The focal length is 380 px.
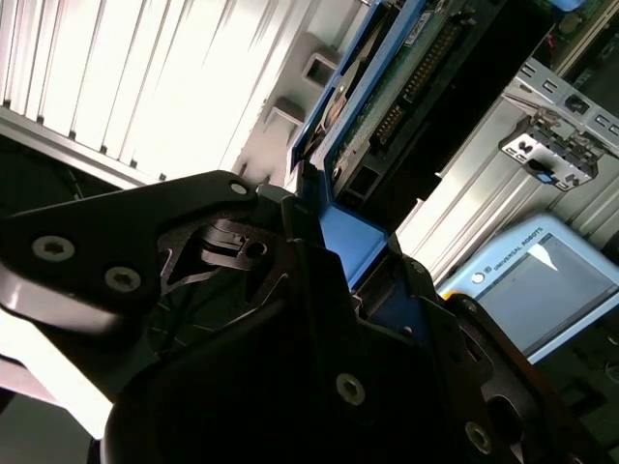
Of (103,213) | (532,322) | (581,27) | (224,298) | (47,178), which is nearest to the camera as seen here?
(103,213)

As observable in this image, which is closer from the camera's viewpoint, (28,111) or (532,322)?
(28,111)

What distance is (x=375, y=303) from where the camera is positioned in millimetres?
127

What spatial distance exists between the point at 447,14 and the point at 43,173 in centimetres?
162.4

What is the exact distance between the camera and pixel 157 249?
0.256 ft

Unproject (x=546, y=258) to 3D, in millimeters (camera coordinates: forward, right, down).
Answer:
(523, 329, 39)

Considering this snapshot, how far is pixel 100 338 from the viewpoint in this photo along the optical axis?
0.215ft

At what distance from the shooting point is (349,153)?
0.467 feet

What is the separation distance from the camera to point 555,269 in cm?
53.3

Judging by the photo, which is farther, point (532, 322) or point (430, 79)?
point (532, 322)

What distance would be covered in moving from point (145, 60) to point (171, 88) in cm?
4.0

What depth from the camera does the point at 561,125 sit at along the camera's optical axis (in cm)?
33.9

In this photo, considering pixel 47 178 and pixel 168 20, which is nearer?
pixel 168 20

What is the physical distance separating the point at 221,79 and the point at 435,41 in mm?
377

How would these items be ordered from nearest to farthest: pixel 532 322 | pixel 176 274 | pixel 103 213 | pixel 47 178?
1. pixel 103 213
2. pixel 176 274
3. pixel 532 322
4. pixel 47 178

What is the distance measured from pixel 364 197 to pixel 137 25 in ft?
1.359

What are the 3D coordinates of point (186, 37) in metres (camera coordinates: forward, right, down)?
(0.422, -0.136, -0.215)

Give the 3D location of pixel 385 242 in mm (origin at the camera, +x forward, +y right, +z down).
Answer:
(131, 26, 4)

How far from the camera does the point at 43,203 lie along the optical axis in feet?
4.697

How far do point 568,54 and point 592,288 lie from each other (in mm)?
337

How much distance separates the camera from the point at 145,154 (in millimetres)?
489

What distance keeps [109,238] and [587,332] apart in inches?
85.06

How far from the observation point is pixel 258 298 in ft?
0.328
